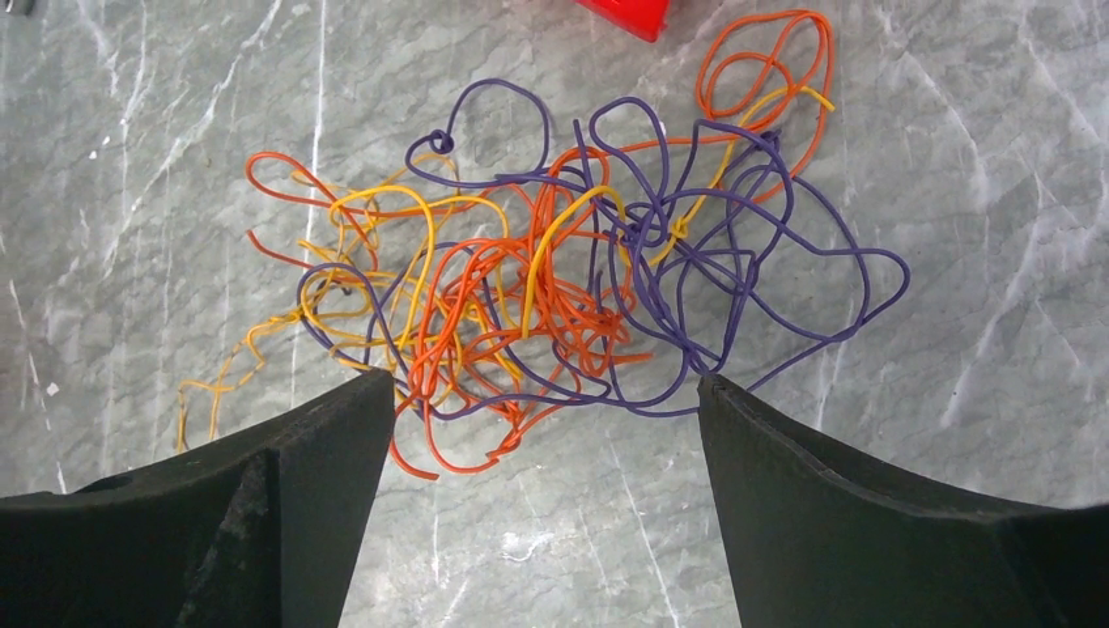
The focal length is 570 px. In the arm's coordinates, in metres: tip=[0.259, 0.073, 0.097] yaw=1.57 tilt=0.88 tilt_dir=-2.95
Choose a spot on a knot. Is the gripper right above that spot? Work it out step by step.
Knot: pixel (441, 140)
Where the gripper would land: (596, 356)
Offset right in the image ≈ -0.068 m
Offset up in the image ≈ 0.092 m
Image right, in the arm's axes = (cos(yaw), sin(yaw)) = (cos(1.57), sin(1.57)) = (0.001, 1.000)
Image up, in the arm's axes = (-sin(yaw), cos(yaw)) = (-1.000, 0.001)
Move = offset right * image right + offset up * image up = -0.068 * (0.001, 1.000) + 0.092 * (-1.000, 0.001) = (-0.092, -0.068) m
Target = tip + move = (0.259, 0.073) + (-0.092, -0.068) = (0.167, 0.005) m
Length of the move = sqrt((-0.092)^2 + (-0.068)^2) = 0.114 m
Lined up (within 0.02 m)? 0.114 >= 0.02, so no
